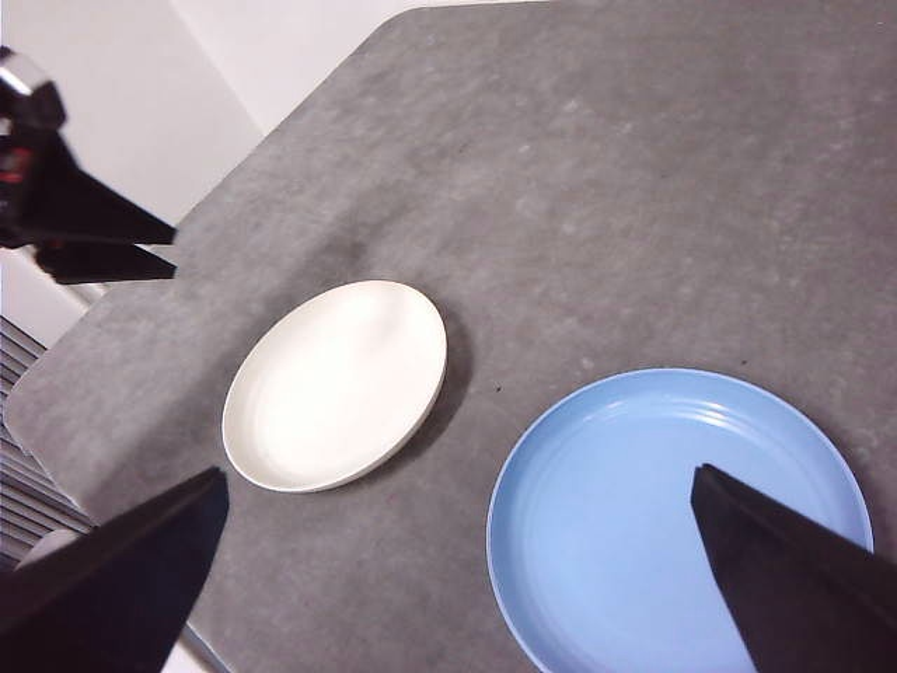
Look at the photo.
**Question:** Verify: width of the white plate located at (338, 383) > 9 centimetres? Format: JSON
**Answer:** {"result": true}

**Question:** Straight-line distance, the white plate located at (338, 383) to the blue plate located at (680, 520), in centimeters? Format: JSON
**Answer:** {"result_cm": 28.9}

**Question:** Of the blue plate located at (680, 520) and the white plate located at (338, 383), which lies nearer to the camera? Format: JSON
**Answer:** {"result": "blue plate"}

